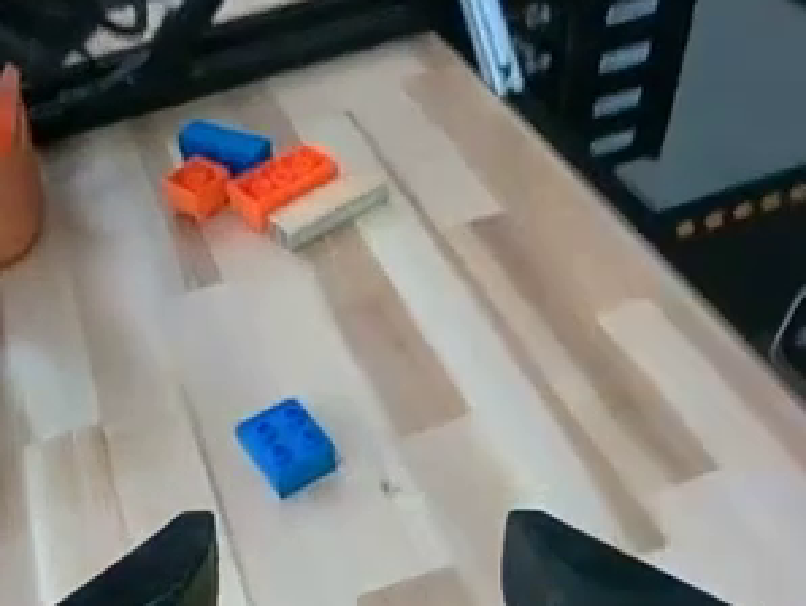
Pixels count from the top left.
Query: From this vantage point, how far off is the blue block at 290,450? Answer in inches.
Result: 16.2 in
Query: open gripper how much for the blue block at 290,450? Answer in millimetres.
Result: 34 mm
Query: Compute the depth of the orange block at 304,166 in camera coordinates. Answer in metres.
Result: 0.564 m
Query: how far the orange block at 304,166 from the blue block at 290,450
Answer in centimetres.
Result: 23.2 cm
